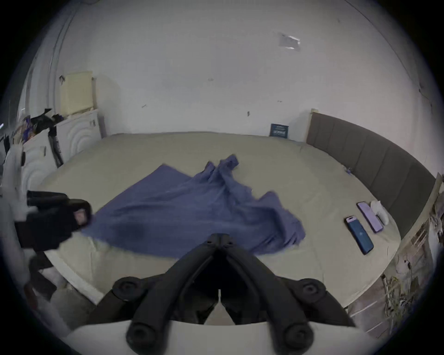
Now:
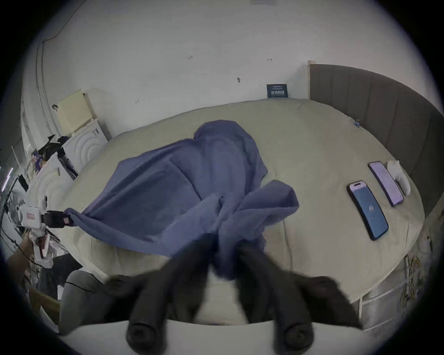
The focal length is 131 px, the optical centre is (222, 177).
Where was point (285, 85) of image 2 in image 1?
[287, 127]
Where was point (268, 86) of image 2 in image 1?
[272, 125]
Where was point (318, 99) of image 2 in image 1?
[314, 144]
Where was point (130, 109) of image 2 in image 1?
[134, 111]
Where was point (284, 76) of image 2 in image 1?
[287, 118]
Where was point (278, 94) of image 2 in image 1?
[279, 134]
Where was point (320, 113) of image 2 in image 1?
[318, 159]
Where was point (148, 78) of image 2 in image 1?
[164, 86]
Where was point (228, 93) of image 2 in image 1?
[236, 124]
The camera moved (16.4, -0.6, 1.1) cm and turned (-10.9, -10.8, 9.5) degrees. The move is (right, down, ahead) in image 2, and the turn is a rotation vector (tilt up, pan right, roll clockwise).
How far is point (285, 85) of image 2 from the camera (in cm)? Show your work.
Same point in image 1: (287, 127)
Lens distortion: too large to triangulate
Estimated depth ≈ 82.8 cm
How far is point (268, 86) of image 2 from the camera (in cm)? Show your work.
Same point in image 1: (272, 125)
Lens distortion: too large to triangulate
Estimated depth ≈ 86.0 cm
